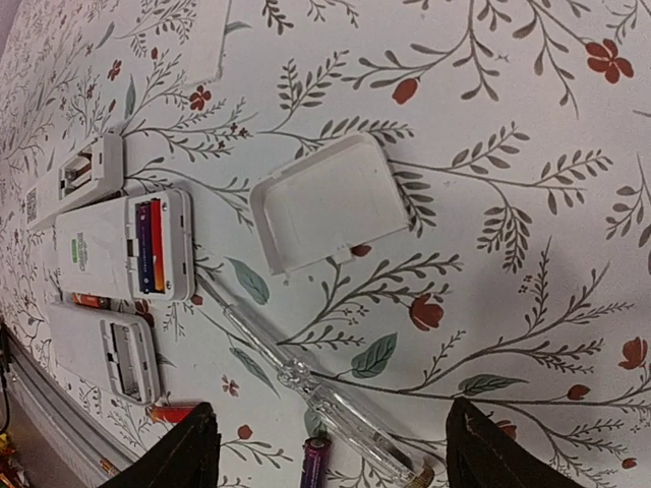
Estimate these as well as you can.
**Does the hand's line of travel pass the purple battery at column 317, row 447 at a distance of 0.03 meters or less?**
Nope

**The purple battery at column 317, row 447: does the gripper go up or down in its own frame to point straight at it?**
Down

